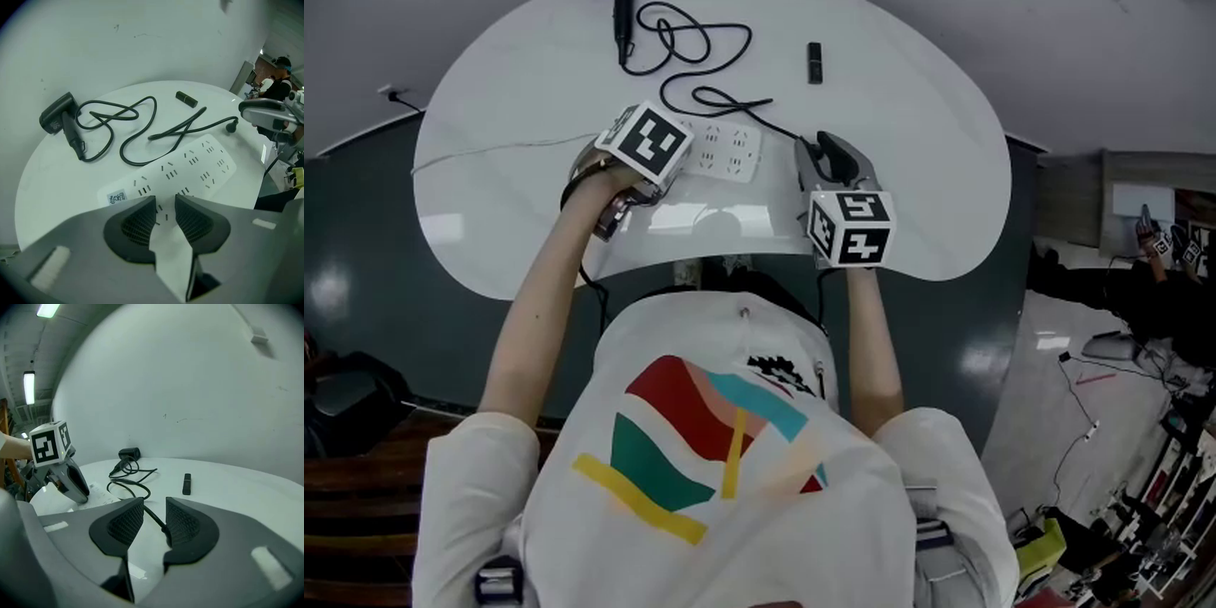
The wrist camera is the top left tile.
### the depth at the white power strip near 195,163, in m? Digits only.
0.13

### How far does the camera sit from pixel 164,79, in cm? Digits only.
34

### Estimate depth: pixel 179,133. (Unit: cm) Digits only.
18

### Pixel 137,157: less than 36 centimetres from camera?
yes

